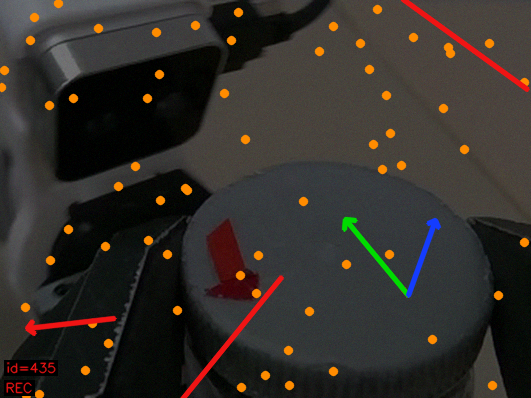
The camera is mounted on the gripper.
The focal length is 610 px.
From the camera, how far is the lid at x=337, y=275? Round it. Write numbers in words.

nine centimetres

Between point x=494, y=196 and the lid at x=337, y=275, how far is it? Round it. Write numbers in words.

thirty-seven centimetres

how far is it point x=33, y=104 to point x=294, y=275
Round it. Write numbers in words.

eight centimetres

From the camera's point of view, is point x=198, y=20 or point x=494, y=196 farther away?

point x=494, y=196

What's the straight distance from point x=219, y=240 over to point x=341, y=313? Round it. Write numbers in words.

two centimetres

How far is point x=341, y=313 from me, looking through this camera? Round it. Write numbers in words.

eight centimetres

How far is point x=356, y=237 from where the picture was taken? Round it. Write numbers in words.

nine centimetres

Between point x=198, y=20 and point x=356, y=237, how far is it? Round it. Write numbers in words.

seven centimetres

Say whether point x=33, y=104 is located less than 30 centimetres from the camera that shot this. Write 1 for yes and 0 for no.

1

